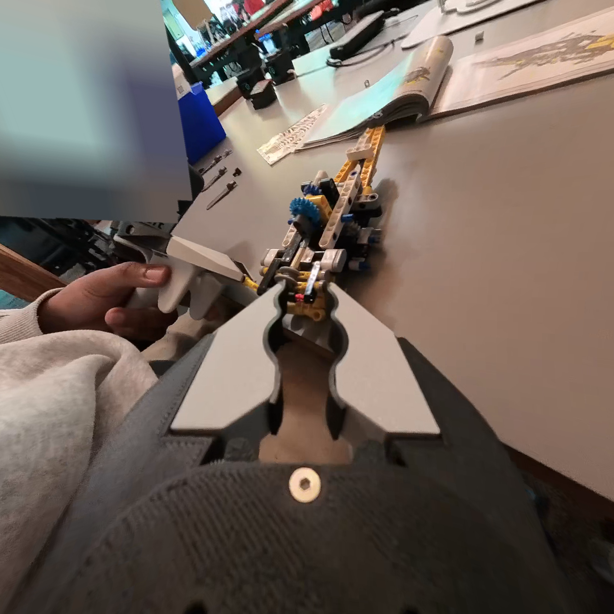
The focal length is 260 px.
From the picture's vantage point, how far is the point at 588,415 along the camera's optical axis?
104 millimetres

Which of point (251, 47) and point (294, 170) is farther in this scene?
point (251, 47)

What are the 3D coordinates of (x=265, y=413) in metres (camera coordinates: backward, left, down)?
(-0.070, 0.011, 0.029)

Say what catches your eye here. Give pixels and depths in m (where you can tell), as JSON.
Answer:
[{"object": "grey table", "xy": [465, 266], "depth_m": 0.165}, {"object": "blue box", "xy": [199, 122], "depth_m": 0.559}, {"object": "sticker sheet", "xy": [292, 135], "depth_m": 0.432}, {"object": "Lego model", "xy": [335, 216], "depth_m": 0.173}, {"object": "open instruction booklet", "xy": [382, 96]}]

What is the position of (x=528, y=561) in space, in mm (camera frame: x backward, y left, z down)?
(-44, -38, 43)

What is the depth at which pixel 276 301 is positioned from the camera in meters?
0.113

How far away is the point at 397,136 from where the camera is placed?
0.949 ft

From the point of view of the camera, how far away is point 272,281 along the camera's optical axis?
0.167 m

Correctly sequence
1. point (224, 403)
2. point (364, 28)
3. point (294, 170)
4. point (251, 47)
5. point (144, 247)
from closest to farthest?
point (224, 403)
point (144, 247)
point (294, 170)
point (364, 28)
point (251, 47)

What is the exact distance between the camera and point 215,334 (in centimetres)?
9.5

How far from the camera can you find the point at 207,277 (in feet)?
0.748

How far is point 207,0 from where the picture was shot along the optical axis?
3.536 meters

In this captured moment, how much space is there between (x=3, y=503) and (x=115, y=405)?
0.058m

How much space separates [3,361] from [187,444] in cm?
18.9

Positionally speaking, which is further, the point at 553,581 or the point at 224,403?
the point at 224,403

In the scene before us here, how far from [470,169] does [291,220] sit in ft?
0.509

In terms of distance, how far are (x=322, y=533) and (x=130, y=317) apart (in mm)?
230

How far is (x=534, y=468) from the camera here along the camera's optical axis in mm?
107
